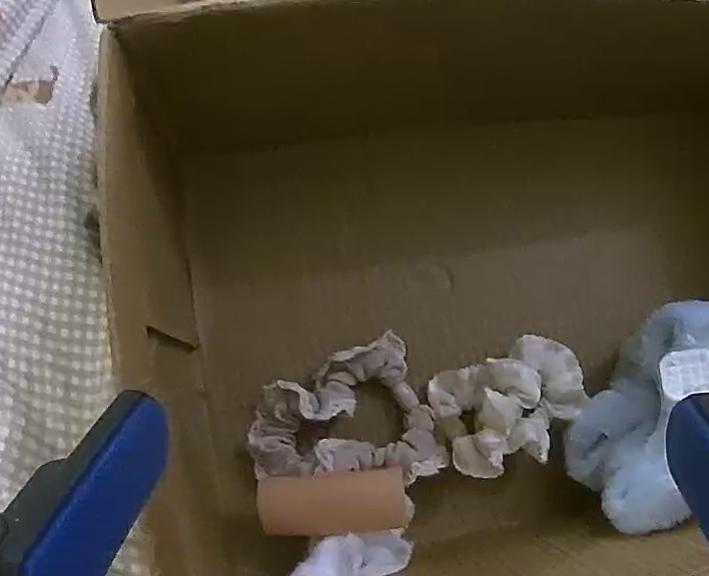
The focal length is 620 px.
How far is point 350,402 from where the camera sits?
0.230m

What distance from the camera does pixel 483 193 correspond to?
0.859 ft

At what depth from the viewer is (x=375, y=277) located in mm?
252

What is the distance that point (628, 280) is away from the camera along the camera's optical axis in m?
0.259

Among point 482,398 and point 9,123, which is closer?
point 482,398

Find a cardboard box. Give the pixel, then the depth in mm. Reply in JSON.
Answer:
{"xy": [485, 177], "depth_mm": 263}

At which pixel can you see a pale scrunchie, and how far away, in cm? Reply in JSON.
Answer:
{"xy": [510, 408], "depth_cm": 21.6}

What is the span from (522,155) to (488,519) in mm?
158

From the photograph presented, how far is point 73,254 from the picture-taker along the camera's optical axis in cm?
29.2

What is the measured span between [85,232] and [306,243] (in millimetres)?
131

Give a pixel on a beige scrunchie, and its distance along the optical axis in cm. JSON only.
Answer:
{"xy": [339, 418], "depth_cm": 23.8}

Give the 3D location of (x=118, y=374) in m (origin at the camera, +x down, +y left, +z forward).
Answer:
(0.021, 0.056, 0.138)

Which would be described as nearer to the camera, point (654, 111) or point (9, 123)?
point (654, 111)

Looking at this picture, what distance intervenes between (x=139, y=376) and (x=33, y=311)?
160 millimetres

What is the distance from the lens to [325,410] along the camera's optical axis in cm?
22.2

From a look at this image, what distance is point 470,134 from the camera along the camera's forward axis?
265 millimetres

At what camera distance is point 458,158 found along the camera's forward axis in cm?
26.3

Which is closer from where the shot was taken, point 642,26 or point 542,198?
point 642,26

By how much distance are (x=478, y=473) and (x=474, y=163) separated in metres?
0.132

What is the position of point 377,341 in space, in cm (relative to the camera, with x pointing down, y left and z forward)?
(2.0, -0.8, 23.5)
